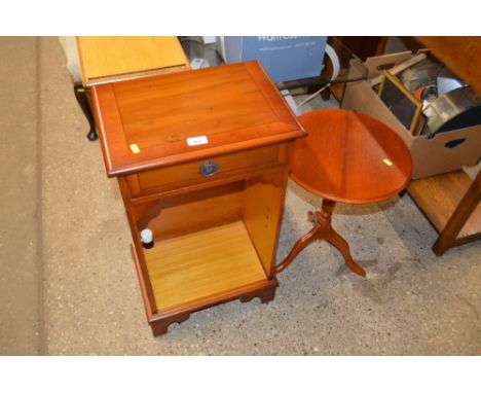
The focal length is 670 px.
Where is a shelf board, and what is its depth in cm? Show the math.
Pixel: (202, 265)
Endpoints: (150, 280), (255, 251)
Apparent size = sqrt((255 - 150)**2 + (280 - 251)**2) = 109 px
True size ~ 33.1 cm
Distance = focal length * true size / apparent size = 670 * 33.1 / 109 = 203.5 cm
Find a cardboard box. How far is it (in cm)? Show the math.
Pixel: (278, 54)
Endpoints: (217, 46), (323, 60)
Apparent size = sqrt((323 - 217)**2 + (60 - 46)**2) = 107 px
True size ~ 31.8 cm
Distance = focal length * true size / apparent size = 670 * 31.8 / 107 = 199.1 cm
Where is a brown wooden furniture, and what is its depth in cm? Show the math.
Pixel: (200, 181)
Endpoints: (192, 72), (207, 305)
Apparent size = sqrt((207 - 192)**2 + (305 - 72)**2) = 233 px
True size ~ 56.8 cm
Distance = focal length * true size / apparent size = 670 * 56.8 / 233 = 163.3 cm
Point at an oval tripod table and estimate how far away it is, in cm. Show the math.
Pixel: (345, 171)
Endpoints: (278, 272), (366, 115)
Apparent size = sqrt((366 - 278)**2 + (272 - 115)**2) = 180 px
True size ~ 50.1 cm
Distance = focal length * true size / apparent size = 670 * 50.1 / 180 = 186.5 cm
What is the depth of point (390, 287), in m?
2.126
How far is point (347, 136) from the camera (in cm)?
192.3
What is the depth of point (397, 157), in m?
1.853
